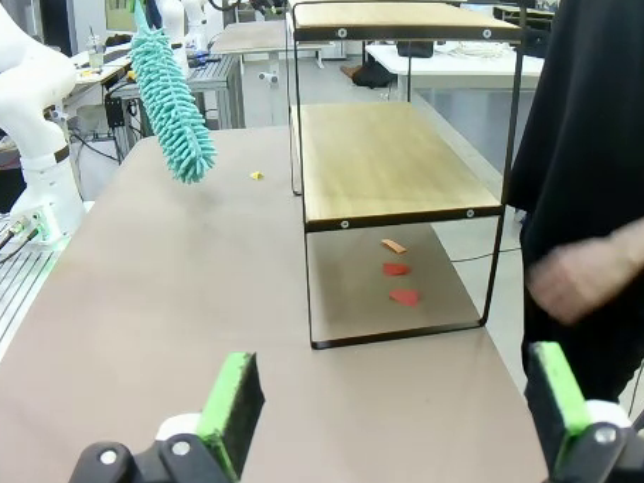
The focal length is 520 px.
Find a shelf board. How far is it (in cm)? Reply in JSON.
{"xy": [381, 167], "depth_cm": 59.0}
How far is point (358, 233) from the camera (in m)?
0.77
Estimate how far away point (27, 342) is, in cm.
56.6
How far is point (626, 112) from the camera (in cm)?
52.2
